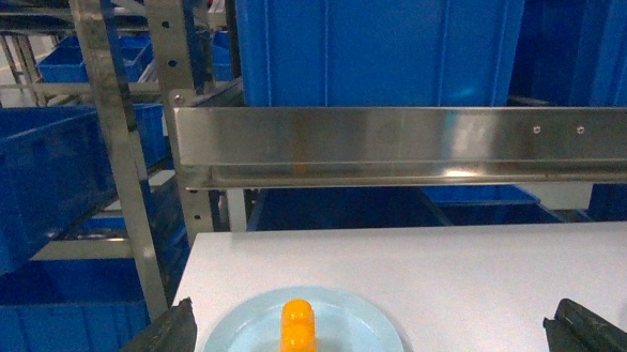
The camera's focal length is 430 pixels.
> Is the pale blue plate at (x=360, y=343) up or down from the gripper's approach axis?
Down
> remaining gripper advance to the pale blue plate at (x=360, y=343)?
Around 23 cm
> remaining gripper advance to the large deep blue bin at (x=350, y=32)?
Around 44 cm
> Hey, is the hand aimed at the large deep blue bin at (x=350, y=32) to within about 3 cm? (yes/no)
Yes
